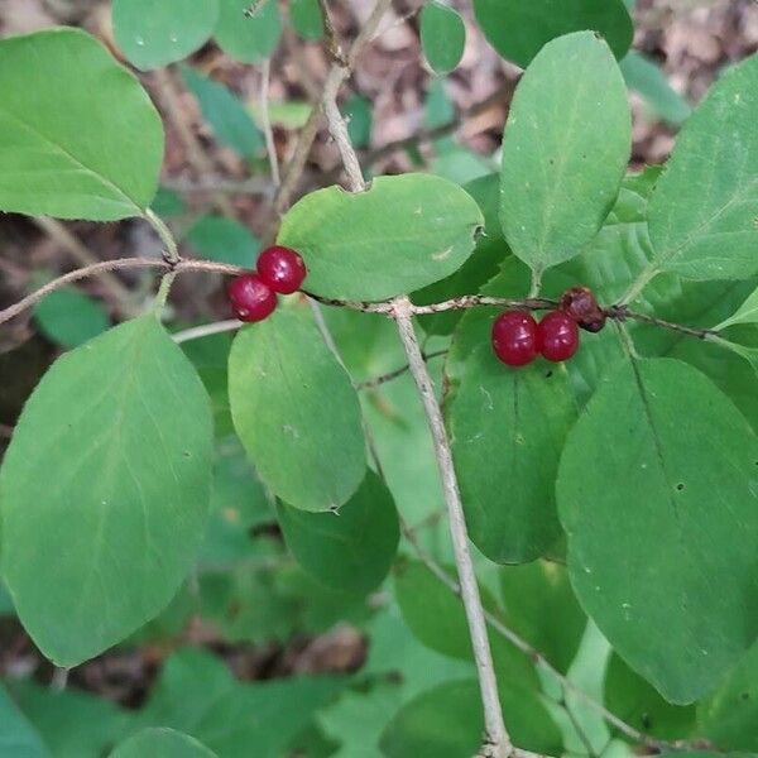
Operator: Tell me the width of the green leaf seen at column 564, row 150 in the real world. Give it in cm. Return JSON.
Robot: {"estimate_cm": 2}
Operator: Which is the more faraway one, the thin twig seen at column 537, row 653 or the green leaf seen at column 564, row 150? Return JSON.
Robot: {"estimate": "thin twig"}
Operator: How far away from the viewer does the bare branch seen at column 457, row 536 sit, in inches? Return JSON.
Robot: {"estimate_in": 8}
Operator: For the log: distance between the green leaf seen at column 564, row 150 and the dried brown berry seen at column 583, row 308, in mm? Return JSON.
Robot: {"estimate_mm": 23}
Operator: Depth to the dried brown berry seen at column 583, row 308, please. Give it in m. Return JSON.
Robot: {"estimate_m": 0.21}
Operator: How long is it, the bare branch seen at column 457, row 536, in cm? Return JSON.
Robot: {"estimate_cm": 7}
